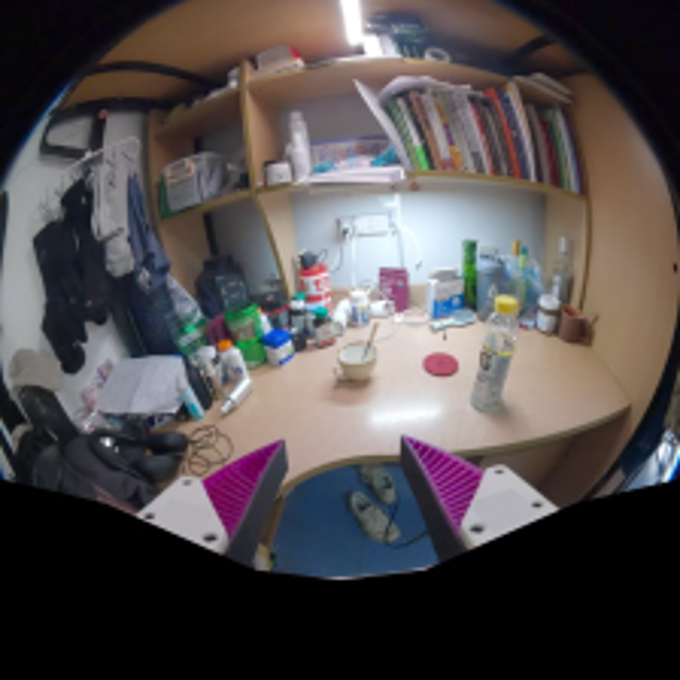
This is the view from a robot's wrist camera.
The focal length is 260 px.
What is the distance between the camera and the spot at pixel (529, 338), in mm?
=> Maybe 682 mm.
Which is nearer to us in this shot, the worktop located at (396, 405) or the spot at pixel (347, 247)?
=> Looks like the worktop located at (396, 405).
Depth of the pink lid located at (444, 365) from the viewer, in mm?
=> Approximately 629 mm.
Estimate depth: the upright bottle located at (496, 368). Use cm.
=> It's about 43 cm away.
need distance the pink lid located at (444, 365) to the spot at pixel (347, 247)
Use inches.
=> Somewhere around 25 in.
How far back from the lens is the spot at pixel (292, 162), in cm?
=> It's 59 cm away.
